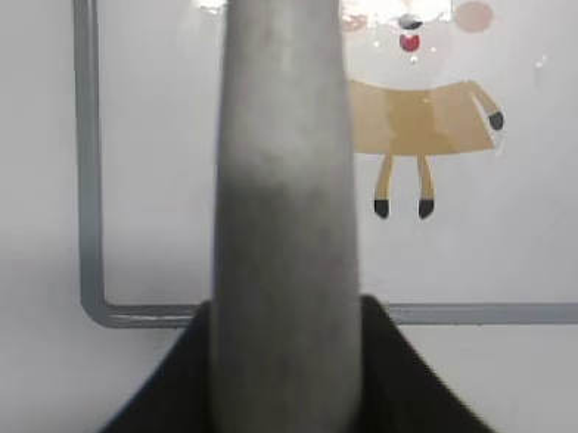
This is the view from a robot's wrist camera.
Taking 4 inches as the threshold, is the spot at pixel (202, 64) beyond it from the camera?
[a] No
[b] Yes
b
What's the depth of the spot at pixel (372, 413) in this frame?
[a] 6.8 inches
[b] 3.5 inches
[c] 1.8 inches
b
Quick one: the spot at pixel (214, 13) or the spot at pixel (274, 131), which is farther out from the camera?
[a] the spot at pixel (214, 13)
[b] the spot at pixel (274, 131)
a
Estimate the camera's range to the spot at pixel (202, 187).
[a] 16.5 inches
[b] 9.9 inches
b
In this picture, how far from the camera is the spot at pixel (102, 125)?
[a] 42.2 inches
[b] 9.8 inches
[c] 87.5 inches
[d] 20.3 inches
b
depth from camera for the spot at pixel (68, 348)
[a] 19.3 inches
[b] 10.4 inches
b
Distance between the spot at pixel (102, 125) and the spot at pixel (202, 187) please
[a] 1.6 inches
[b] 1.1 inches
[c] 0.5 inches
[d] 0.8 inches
a
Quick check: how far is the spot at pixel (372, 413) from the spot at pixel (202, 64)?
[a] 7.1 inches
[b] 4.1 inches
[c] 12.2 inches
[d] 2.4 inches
a
